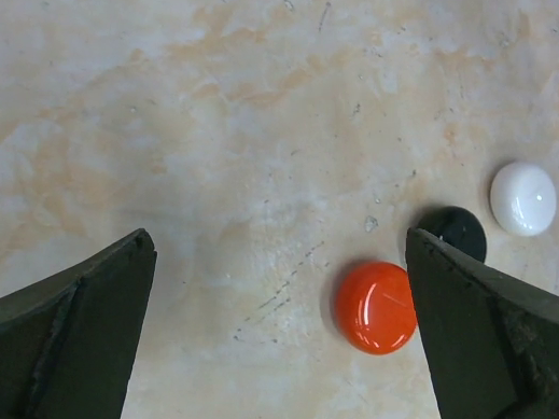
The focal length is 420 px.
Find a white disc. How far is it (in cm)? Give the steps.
Pixel: (523, 192)
Edge pixels: (523, 163), (523, 235)
Span in pixels = 235 − 163 = 72 px
True span ≈ 4.7 cm
Depth = focal length × true span ÷ span in pixels = 420 × 4.7 ÷ 72 = 27.4 cm
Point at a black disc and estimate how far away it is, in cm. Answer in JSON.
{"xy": [451, 224], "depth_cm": 24.0}
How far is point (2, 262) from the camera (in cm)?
17.0
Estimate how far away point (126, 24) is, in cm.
19.4
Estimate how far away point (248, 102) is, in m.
0.216
